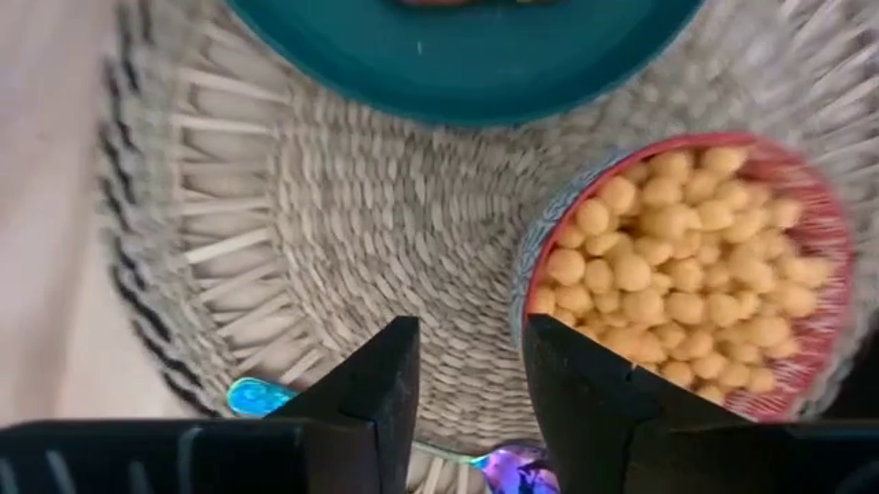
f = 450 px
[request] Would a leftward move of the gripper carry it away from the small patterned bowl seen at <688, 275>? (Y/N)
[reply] Y
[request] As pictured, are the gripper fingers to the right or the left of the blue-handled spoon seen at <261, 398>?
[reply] right
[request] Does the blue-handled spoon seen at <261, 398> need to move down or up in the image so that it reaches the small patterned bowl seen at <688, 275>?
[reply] up
